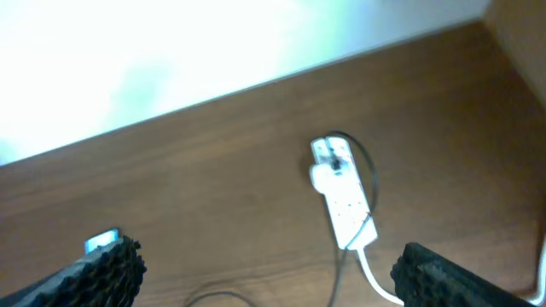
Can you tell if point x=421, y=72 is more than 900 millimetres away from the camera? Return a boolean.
false
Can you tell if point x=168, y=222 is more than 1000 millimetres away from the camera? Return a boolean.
false
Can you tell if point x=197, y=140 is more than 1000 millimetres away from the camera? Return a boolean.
false
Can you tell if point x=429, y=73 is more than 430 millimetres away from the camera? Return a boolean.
true
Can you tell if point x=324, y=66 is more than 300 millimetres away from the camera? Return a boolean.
true
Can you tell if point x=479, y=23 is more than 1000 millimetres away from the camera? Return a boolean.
false
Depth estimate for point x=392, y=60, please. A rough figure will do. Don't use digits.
six hundred eleven millimetres
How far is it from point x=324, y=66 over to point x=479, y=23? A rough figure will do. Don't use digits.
three hundred forty-eight millimetres
